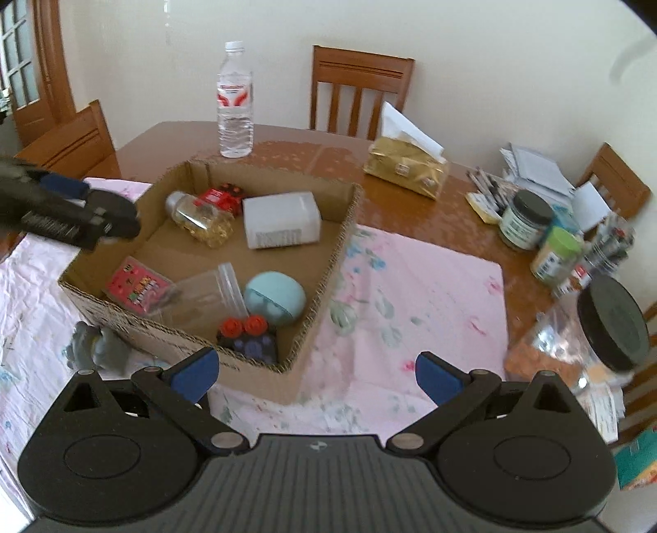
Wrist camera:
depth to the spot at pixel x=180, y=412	2.6 inches
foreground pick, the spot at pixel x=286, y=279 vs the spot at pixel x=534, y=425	the spot at pixel x=534, y=425
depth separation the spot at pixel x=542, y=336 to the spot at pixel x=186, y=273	2.6 inches
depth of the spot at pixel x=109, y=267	11.3 inches
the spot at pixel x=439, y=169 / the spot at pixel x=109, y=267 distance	18.6 inches
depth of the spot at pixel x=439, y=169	16.7 inches
